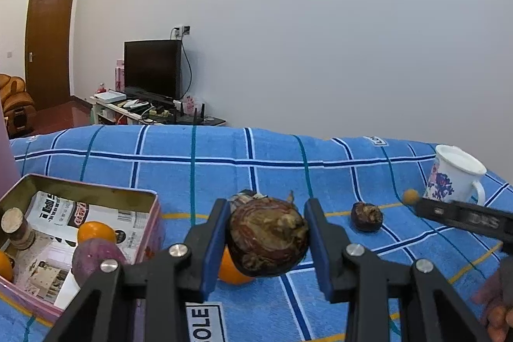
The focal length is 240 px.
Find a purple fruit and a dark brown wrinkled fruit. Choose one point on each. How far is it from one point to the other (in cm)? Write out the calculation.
Purple fruit: at (91, 252), depth ≈ 12.6 cm
Dark brown wrinkled fruit: at (268, 232), depth ≈ 9.4 cm
Gap across the image ≈ 13.6 cm
Depth gap = 12.6 − 9.4 = 3.2 cm
Distance = √(gap across the image² + depth gap²) = √(13.6² + 3.2²) = 14.0 cm
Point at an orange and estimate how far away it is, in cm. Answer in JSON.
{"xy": [91, 229], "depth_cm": 16.4}
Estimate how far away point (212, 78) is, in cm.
157.9
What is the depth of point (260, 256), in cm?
9.1
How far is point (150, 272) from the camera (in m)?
0.063
